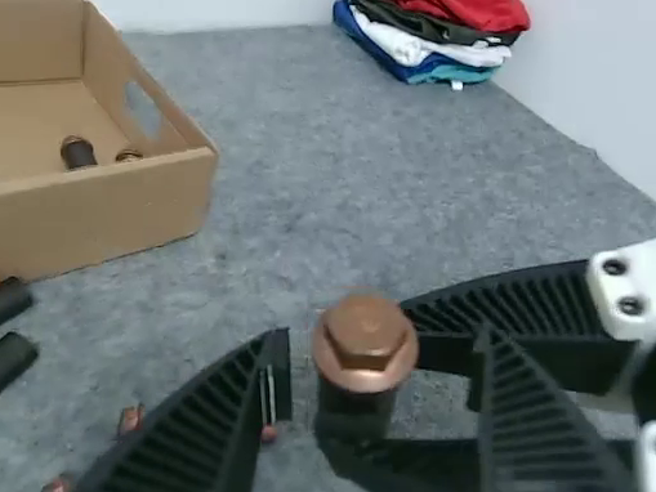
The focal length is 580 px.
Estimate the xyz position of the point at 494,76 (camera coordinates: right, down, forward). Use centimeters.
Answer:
(21.2, -21.7, 74.7)

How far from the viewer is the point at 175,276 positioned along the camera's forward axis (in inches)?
13.68

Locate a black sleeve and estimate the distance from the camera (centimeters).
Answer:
(352, 405), 11.7 centimeters

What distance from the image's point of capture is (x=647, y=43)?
601 mm

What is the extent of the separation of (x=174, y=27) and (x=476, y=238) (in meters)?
0.36

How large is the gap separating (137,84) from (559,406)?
1.281ft

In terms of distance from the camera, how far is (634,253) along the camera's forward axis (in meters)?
0.13

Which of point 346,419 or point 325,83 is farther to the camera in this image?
point 325,83

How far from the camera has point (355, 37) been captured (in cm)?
68.7

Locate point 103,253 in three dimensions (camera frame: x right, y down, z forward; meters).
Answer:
(-0.128, 0.004, 0.332)

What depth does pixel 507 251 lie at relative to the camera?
47.5 cm

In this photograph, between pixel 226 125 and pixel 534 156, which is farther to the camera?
pixel 534 156

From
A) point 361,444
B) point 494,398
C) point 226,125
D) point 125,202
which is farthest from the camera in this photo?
point 226,125

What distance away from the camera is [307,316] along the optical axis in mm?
357

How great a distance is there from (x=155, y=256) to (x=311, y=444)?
0.480 ft

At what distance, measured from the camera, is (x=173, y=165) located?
317 millimetres

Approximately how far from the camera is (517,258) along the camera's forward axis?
18.65 inches

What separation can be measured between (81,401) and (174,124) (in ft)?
0.58
